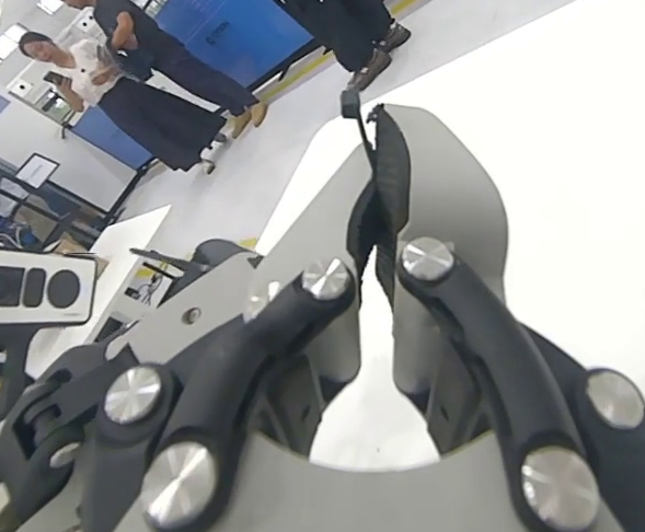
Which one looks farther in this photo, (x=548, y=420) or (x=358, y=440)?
(x=358, y=440)

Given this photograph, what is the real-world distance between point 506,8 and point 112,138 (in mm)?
3799

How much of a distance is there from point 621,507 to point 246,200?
2838 millimetres

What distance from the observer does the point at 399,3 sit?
2.49 meters

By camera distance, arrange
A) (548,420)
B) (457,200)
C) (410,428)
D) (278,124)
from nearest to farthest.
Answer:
(548,420) → (457,200) → (410,428) → (278,124)

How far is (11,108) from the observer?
440.6 cm

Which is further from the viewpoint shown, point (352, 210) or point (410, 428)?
point (410, 428)

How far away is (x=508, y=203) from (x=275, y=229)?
36.1 centimetres

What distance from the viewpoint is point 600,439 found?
0.221 ft

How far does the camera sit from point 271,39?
324.7 cm

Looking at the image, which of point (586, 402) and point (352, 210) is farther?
point (352, 210)

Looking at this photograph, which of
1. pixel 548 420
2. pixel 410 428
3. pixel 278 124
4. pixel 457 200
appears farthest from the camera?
pixel 278 124

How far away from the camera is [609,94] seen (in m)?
0.31

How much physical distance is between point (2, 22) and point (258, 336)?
653.0cm

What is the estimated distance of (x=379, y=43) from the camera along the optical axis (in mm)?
2196

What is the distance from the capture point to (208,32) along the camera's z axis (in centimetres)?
342.4

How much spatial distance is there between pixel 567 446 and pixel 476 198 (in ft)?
0.15

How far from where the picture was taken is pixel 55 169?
437.6 cm

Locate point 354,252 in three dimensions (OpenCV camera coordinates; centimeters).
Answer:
(0.8, -0.3, 9.9)

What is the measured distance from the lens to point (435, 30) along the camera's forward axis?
6.645 feet

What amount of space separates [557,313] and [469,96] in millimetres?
253

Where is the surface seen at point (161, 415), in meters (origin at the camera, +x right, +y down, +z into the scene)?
(-0.021, 0.020, 0.079)

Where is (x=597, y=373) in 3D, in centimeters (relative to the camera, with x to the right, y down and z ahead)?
(4.2, 1.6, 7.4)
